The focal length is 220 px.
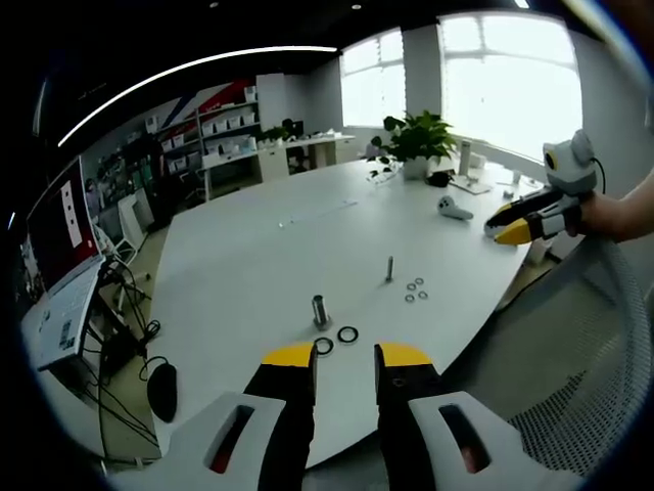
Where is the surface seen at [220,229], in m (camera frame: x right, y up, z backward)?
(-0.442, 0.071, -0.687)

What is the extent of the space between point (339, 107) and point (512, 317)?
4847mm

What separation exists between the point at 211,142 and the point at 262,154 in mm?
2882

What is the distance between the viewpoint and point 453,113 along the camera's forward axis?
6.598 feet

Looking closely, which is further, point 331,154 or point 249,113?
point 249,113

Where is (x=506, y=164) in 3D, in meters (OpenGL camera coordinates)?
(1.733, 0.904, -1.682)

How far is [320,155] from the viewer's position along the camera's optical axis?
3.640 m

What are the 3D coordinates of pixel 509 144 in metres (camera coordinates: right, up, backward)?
(1.779, 1.119, -1.599)

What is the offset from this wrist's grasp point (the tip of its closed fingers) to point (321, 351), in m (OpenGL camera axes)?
(-0.031, -0.107, -0.184)

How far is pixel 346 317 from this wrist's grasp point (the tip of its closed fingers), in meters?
0.247

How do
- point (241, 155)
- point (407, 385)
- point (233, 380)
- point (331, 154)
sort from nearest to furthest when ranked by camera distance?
point (407, 385) < point (233, 380) < point (241, 155) < point (331, 154)

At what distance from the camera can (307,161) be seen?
14.432 feet

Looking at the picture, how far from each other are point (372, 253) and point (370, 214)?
21.8 cm

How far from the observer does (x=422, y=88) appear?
6.862 ft

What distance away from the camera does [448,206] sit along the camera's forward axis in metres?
0.645

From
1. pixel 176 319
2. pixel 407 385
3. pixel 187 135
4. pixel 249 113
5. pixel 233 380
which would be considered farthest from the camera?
pixel 249 113

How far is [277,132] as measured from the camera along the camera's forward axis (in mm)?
3021

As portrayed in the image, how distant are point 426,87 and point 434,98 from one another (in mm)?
207

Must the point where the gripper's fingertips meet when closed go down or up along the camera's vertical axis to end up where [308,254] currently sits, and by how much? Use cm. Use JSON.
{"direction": "up", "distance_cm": 3.9}

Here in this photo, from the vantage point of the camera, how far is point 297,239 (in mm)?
586

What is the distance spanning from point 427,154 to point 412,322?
2.630 ft

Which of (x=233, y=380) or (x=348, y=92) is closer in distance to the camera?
(x=233, y=380)

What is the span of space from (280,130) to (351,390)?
363.7cm

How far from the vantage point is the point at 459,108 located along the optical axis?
6.291 feet

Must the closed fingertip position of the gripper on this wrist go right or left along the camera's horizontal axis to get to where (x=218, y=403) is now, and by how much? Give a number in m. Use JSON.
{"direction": "left", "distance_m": 0.040}

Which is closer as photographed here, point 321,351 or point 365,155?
point 321,351

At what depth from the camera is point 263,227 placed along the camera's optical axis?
66.4cm
